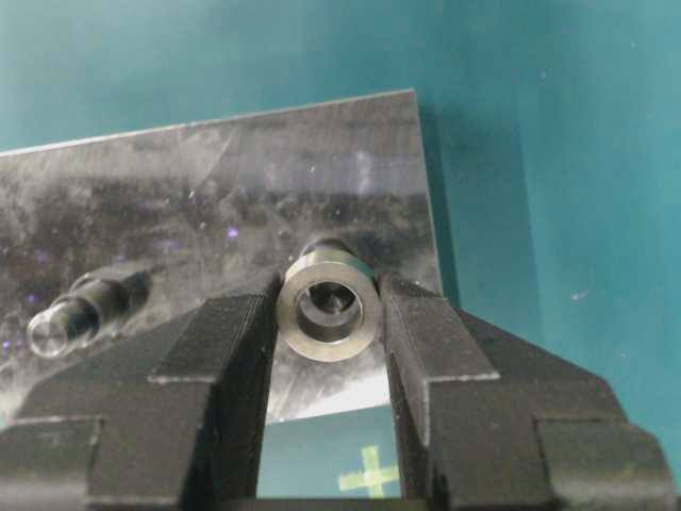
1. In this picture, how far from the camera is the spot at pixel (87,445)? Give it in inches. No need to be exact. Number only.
3
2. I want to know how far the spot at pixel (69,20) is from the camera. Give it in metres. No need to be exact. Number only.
0.23
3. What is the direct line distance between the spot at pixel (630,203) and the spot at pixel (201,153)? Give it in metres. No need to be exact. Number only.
0.15
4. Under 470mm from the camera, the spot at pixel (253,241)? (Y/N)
Y
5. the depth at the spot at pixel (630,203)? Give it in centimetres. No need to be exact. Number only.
24
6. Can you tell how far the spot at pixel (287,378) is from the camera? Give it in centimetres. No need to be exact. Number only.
22
